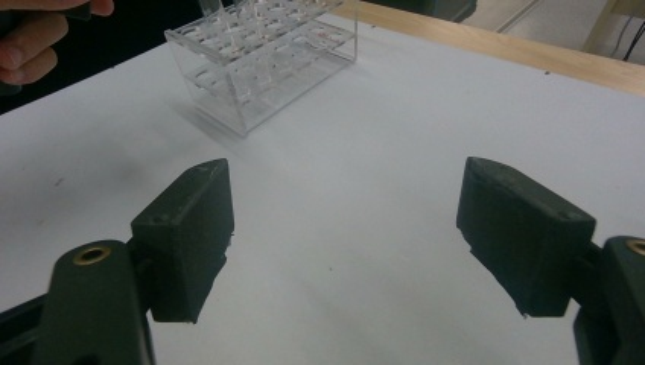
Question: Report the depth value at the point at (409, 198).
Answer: ~22.7 cm

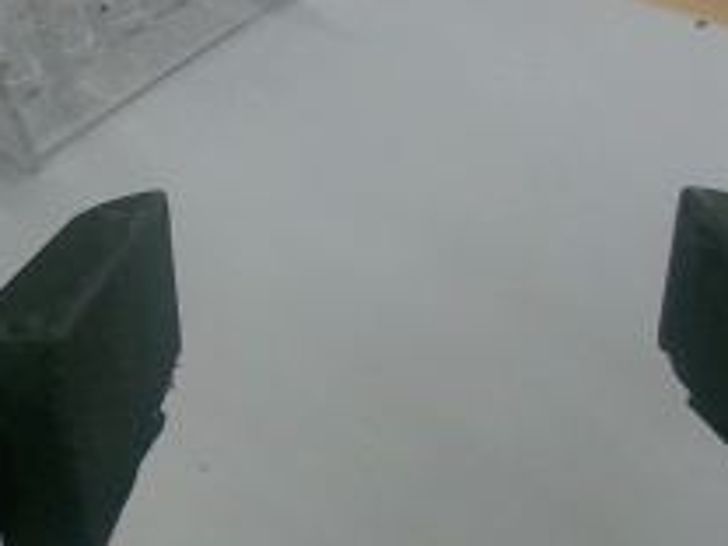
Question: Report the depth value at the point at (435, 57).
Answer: ~32.4 cm

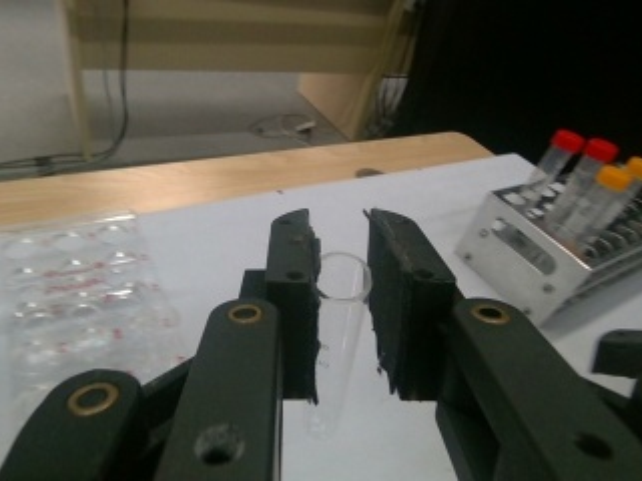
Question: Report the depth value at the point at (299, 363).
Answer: ~8.5 cm

